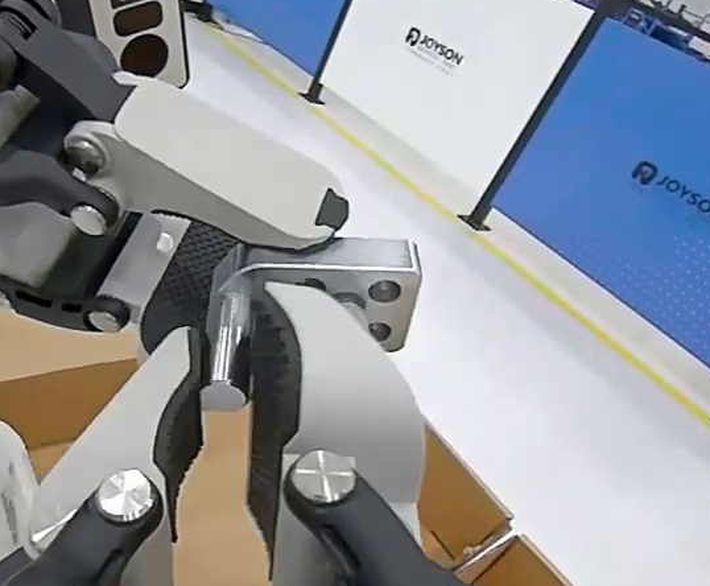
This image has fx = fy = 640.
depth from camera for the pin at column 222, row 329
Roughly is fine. 5 inches.
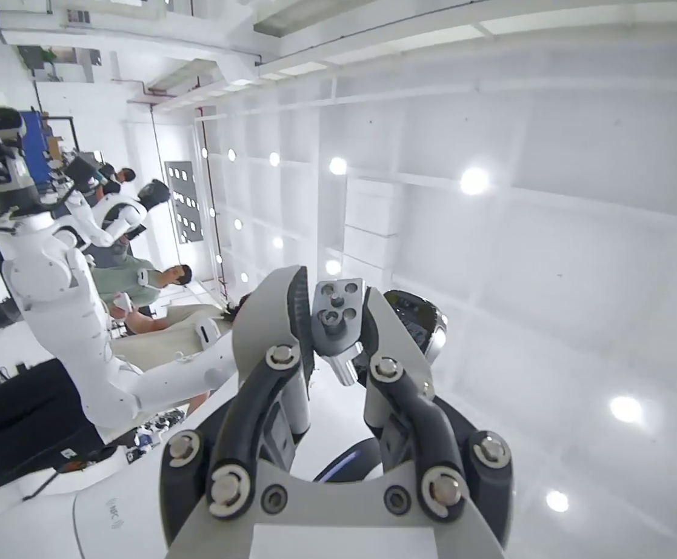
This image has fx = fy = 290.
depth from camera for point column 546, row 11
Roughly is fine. 96 inches.
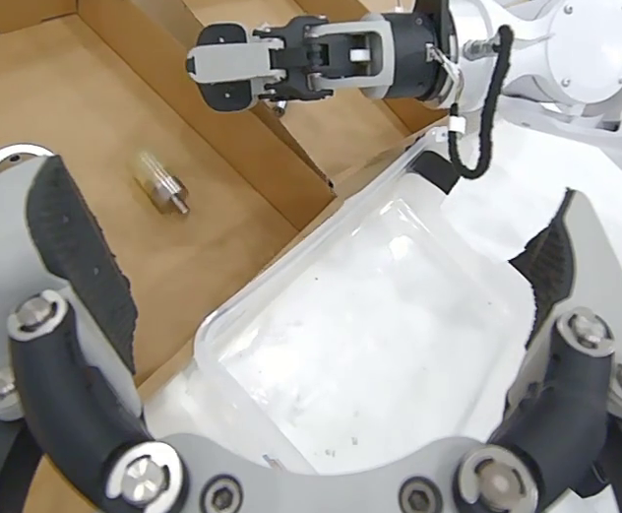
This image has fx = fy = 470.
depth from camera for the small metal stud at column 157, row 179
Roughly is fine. 14 inches.
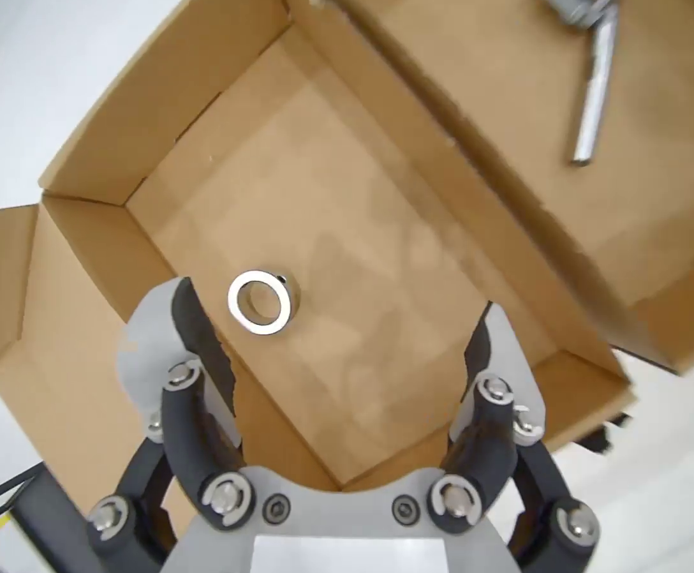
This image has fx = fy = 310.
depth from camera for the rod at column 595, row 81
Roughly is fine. 7 inches.
